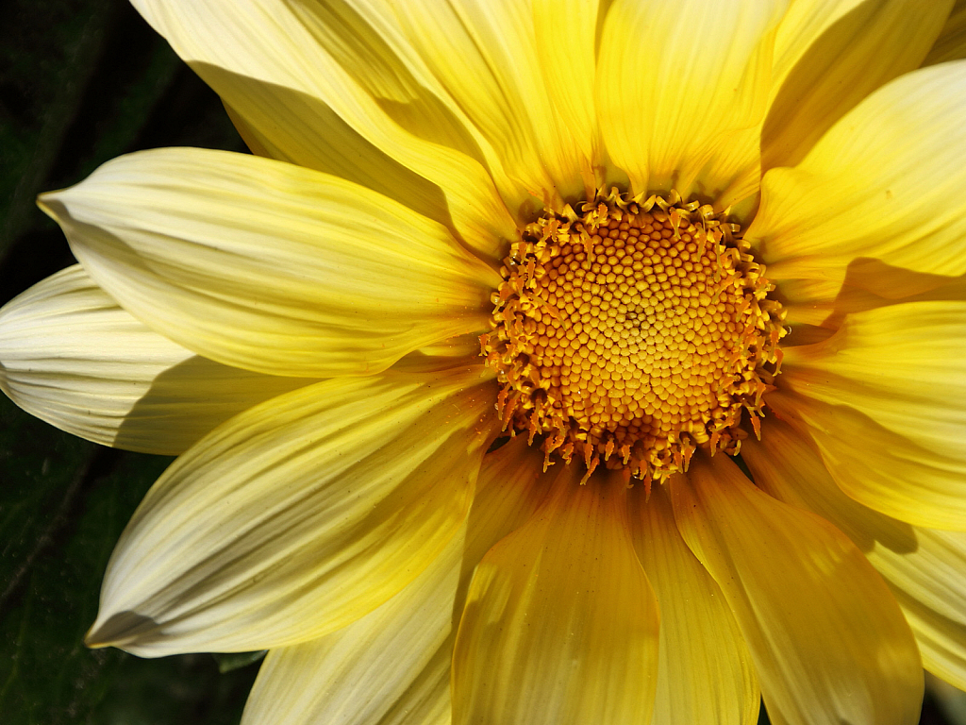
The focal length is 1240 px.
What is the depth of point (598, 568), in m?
0.099
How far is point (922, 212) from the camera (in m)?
0.089
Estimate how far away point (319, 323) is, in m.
0.094
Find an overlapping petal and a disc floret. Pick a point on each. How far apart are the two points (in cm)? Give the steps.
Overlapping petal: pixel (271, 261), depth ≈ 9.0 cm
Disc floret: pixel (634, 333), depth ≈ 10.6 cm
Gap across the image ≈ 2.9 cm
Depth gap = 10.6 − 9.0 = 1.6 cm
Total distance = √(gap across the image² + depth gap²) = √(2.9² + 1.6²) = 3.3 cm
